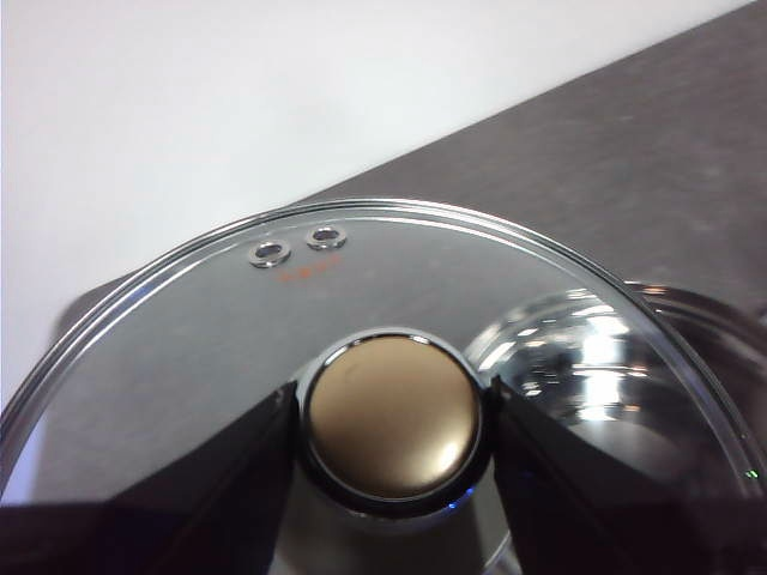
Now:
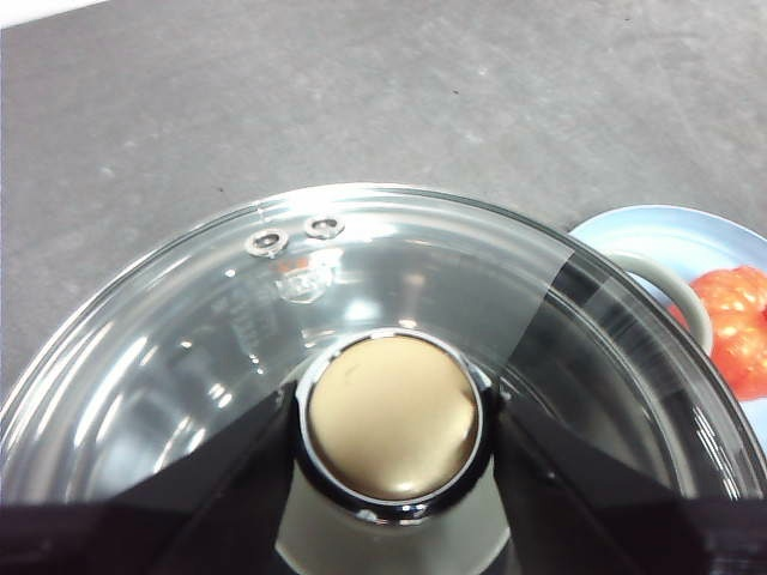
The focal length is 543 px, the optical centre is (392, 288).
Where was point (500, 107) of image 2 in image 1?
[727, 200]
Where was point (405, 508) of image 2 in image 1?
moved
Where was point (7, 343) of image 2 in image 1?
hidden
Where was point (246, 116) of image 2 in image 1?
[521, 219]
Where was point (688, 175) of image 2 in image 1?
out of view
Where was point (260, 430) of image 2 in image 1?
on the gripper
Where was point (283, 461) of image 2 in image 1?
on the gripper
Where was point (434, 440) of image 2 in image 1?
moved
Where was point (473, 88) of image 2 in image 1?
[704, 186]
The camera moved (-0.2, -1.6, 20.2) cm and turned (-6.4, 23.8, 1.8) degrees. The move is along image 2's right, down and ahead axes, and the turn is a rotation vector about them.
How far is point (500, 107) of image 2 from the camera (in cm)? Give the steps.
Same point in image 1: (727, 200)
Lens distortion: small
Corrected for the turn = (727, 200) rotated by (6.4, -23.8, -1.8) degrees = (468, 147)
Disparity in y = 147 - 107 = 40 px
Pixels from centre = 147 - 288 = -141 px
Depth = (focal length × move down - pixels from centre × move ahead) / disparity = (543 × (-1.6) - (-141) × 20.2) / 40 = (-868.8 - (-2848.2)) / 40 = 1979.4 / 40 = 49.5 cm
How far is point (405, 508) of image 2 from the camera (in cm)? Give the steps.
Same point in image 1: it moved, so can't triangulate
Depth by eye ≈ 10.3 cm
